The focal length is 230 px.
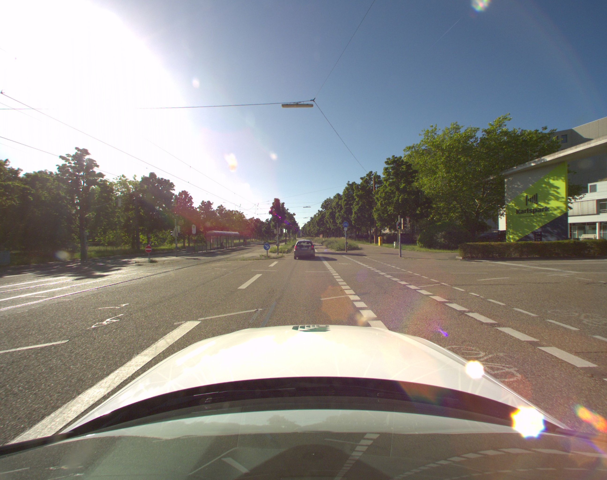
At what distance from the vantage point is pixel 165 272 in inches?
469

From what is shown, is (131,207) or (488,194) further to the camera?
(131,207)

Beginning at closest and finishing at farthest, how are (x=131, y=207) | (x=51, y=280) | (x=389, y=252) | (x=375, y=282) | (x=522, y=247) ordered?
(x=375, y=282)
(x=51, y=280)
(x=522, y=247)
(x=389, y=252)
(x=131, y=207)

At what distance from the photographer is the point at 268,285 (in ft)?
25.9

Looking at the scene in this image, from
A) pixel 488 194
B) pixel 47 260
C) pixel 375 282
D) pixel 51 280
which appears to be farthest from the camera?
pixel 488 194

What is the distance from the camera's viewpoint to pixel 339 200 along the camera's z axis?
2364 inches

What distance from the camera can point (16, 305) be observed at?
6040 millimetres

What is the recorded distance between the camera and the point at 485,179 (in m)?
27.3

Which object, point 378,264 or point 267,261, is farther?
point 267,261

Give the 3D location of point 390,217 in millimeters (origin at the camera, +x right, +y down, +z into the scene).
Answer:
(9807, -2440, 26912)

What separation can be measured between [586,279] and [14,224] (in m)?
45.7

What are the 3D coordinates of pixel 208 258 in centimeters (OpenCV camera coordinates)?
(-916, 178, 2089)

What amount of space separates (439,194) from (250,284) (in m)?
25.9

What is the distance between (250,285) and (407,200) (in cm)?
2125

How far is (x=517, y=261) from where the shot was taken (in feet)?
45.6

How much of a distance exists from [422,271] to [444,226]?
676 inches

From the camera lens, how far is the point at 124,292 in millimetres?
7231

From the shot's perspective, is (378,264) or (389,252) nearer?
(378,264)

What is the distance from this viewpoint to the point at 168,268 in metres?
13.5

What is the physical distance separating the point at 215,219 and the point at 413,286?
216ft

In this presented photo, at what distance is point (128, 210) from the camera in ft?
139

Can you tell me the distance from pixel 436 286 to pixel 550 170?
24640mm

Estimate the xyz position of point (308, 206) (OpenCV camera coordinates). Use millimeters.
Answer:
(62, -6452, 46746)
